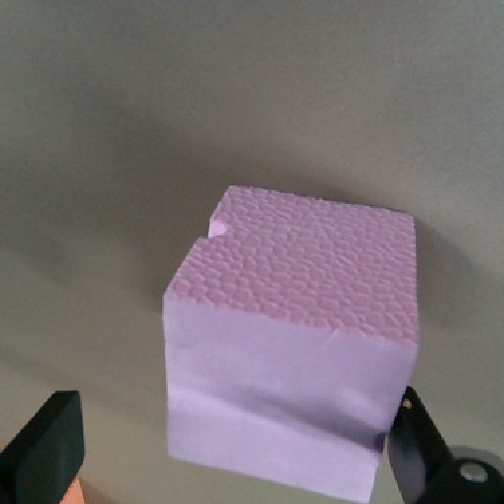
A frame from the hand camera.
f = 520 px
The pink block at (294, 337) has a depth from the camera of 11.4cm.
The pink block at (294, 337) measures 5.7cm across.
